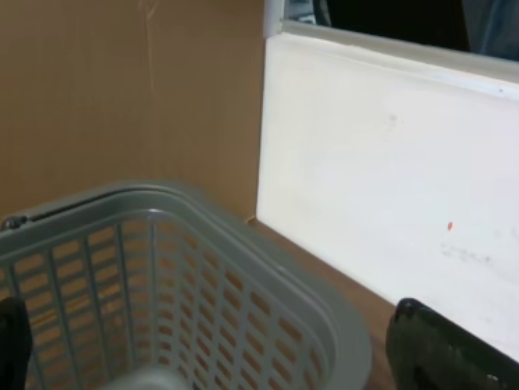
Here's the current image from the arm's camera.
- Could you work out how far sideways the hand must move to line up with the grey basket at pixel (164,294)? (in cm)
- For the grey basket at pixel (164,294): 4.5 centimetres to the left.
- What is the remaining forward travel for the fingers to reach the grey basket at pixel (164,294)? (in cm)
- The grey basket at pixel (164,294): 31.3 centimetres.
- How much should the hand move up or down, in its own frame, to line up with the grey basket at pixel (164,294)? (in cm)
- In gripper coordinates, the vertical correction needed to align with the grey basket at pixel (164,294) is 27.6 centimetres down.
